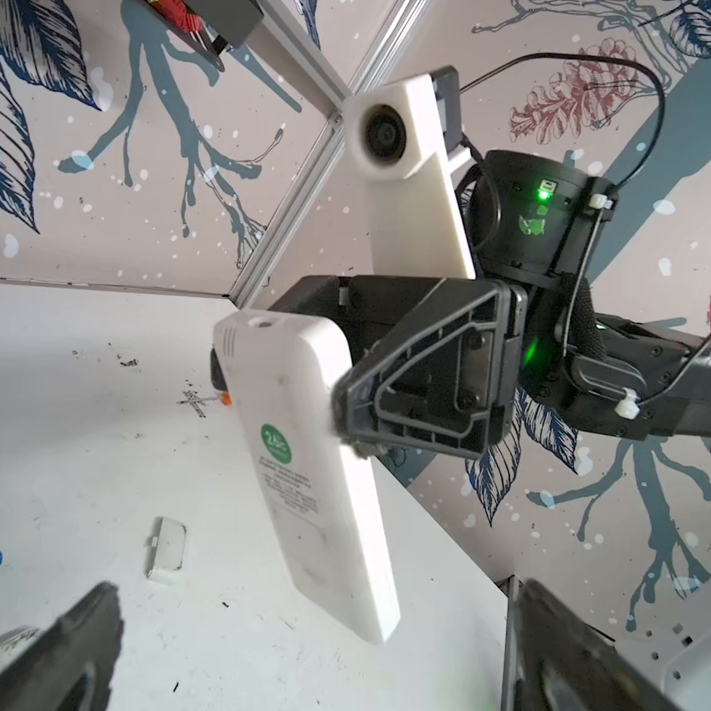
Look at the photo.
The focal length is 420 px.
Ignoring left-right and up-down, how far ahead of the fingers along the approach axis is the small cover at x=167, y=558, in centimeters? No need to be exact.

18 centimeters

Does the small cover lie on the left-hand or right-hand side of the gripper?

left

How far does the arm still need to advance before the fingertips are even with the white remote, in centimeters? No need to be exact.

5 centimeters

